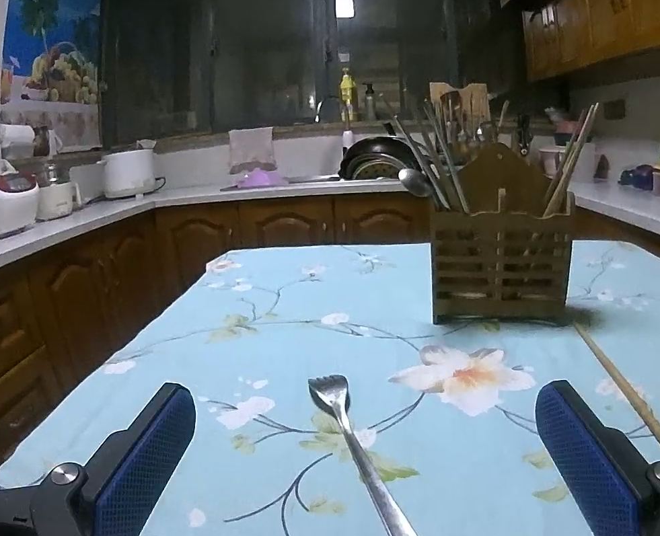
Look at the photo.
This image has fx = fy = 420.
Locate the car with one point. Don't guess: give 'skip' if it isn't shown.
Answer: skip
I'd like to know which is nearer the camera: pixel (x=603, y=16) or the pale L-shaped counter at (x=22, y=243). Don't guess: give 'skip' if it isn't shown.
Answer: The pale L-shaped counter at (x=22, y=243).
